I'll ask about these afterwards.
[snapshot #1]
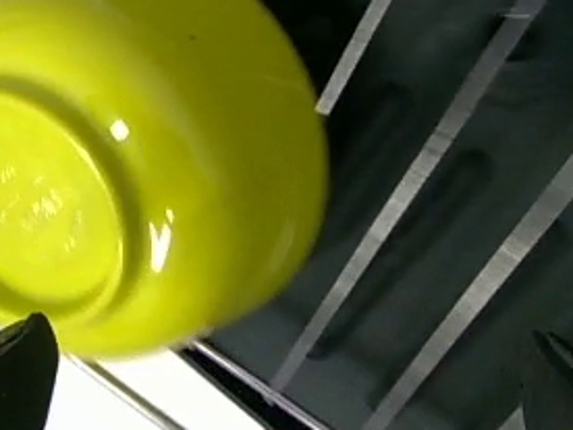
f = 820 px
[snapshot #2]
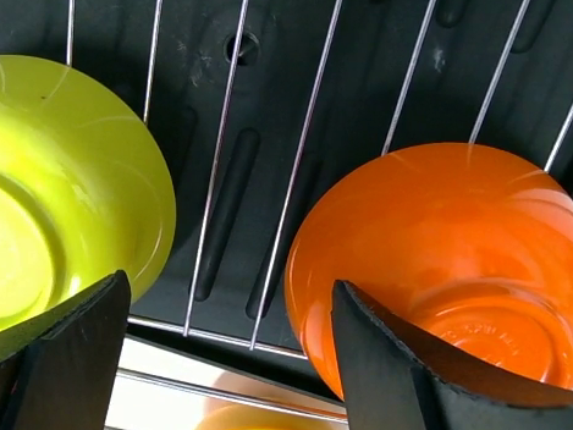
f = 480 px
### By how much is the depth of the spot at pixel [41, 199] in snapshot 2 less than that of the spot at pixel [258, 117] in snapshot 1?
4.3 cm

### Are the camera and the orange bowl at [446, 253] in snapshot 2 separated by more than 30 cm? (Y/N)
N

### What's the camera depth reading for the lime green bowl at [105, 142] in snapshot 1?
17.0 cm

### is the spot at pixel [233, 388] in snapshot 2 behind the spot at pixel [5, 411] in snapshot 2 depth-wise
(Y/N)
Y

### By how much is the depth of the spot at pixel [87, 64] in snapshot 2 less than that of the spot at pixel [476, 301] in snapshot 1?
3.6 cm

